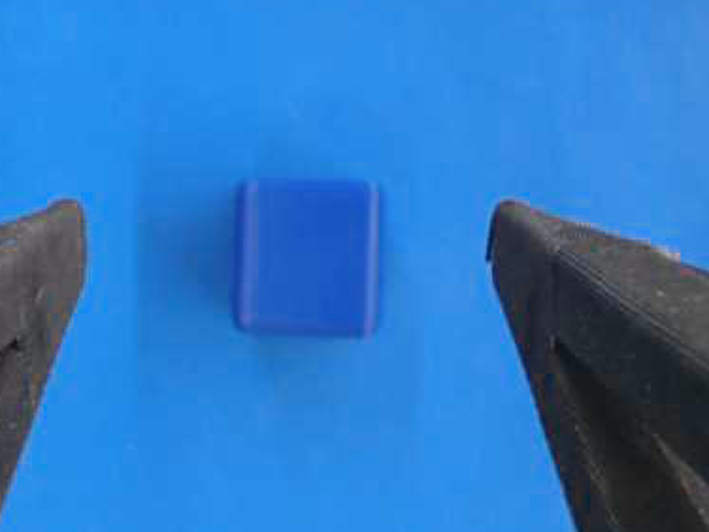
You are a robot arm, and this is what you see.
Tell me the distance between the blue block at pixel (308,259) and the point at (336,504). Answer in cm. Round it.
It comes to 8 cm.
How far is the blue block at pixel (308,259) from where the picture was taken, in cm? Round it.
Around 31 cm.
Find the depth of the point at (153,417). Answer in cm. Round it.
I'd say 35 cm.
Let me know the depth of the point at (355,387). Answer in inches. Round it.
That's 14 in.
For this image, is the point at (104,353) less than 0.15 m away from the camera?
no
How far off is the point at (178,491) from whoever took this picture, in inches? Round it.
I'd say 14 in.
